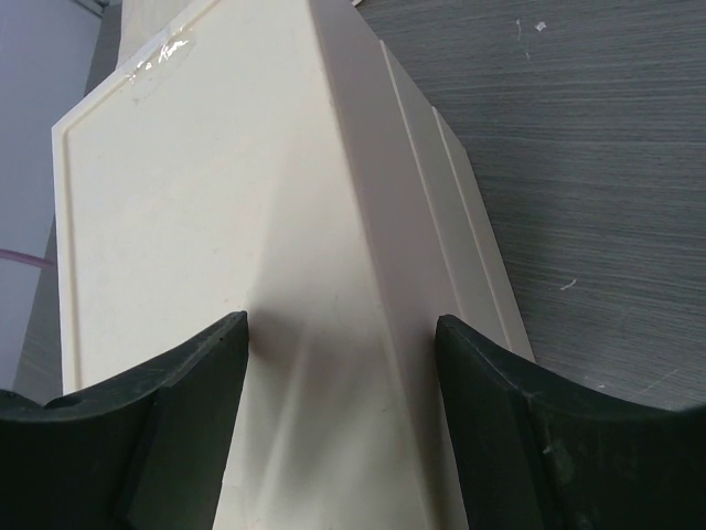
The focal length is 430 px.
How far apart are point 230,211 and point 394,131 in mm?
78

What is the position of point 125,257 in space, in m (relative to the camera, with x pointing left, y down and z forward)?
(0.098, -0.005, 0.191)

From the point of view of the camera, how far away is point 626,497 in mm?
53

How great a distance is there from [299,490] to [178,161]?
0.441 ft

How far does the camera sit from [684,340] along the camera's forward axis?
275 mm

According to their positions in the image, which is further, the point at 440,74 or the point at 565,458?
the point at 440,74

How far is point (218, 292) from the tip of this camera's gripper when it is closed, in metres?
0.047

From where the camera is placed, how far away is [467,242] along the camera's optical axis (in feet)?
0.789

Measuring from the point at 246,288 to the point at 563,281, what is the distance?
25.3cm

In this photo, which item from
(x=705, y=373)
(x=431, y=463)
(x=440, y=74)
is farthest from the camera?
(x=440, y=74)

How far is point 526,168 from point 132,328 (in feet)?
0.977

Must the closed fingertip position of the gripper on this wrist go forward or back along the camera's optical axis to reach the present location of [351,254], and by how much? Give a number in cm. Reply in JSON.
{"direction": "back", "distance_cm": 2.0}

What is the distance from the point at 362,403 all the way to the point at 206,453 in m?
0.043

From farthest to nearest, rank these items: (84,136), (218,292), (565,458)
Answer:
1. (84,136)
2. (218,292)
3. (565,458)

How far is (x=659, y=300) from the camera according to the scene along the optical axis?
11.19 inches

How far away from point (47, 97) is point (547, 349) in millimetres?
834

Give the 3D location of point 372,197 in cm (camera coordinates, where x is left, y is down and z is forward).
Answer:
(-0.8, -2.3, 13.9)

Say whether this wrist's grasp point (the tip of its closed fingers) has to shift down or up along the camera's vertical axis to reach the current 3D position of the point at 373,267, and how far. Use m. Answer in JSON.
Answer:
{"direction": "up", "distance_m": 0.018}

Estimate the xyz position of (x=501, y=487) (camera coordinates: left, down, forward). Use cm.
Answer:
(-3.1, 4.4, 8.6)

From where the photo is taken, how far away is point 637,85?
12.05 inches

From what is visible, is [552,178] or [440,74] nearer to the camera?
[552,178]

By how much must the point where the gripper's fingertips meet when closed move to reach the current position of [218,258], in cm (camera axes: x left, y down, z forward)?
(4.5, -2.2, 1.1)

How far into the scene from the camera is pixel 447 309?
0.169 metres

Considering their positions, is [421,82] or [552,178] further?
[421,82]

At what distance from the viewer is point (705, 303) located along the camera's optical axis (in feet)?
0.893

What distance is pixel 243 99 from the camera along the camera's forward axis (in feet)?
0.533

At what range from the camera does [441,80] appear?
38.5cm
